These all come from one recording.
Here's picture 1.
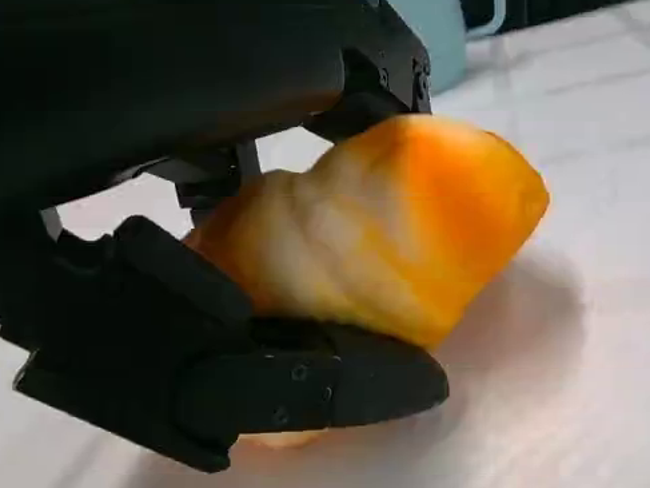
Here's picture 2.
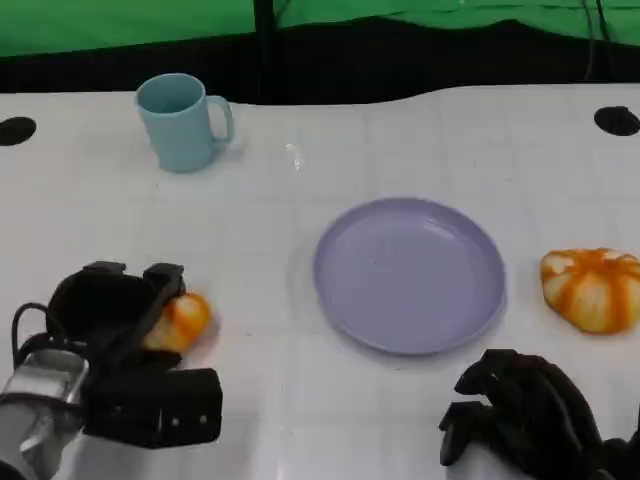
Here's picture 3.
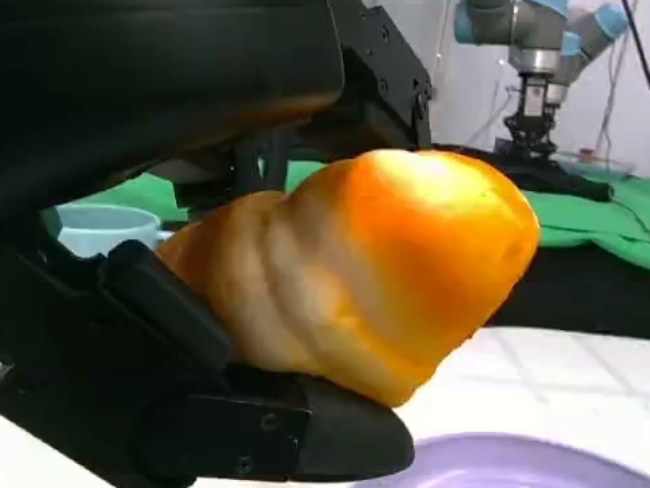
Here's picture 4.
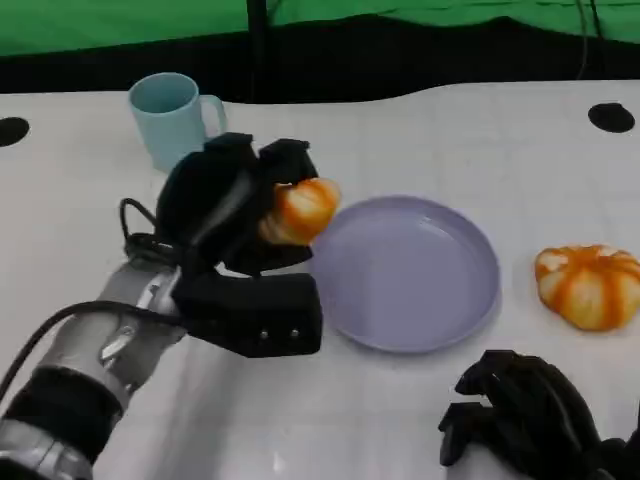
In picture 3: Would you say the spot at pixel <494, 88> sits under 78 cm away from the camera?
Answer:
No.
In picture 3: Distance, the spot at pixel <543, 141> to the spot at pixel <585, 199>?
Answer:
Close to 20.6 cm.
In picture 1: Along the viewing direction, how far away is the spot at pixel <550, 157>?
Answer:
Depth: 21.5 cm.
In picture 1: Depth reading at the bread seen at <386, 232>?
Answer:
The bread seen at <386, 232> sits about 10.6 cm away.
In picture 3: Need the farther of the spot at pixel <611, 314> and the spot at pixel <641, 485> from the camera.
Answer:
It would be the spot at pixel <611, 314>.
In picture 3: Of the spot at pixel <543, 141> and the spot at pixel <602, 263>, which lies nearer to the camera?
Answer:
Should be the spot at pixel <602, 263>.
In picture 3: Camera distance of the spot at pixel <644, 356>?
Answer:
I'd say 46.0 cm.
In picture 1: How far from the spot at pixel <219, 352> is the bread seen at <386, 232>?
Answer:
roughly 4.0 cm
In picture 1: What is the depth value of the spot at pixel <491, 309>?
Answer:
The spot at pixel <491, 309> sits about 15.0 cm away.
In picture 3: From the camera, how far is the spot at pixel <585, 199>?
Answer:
Maybe 66.9 cm.
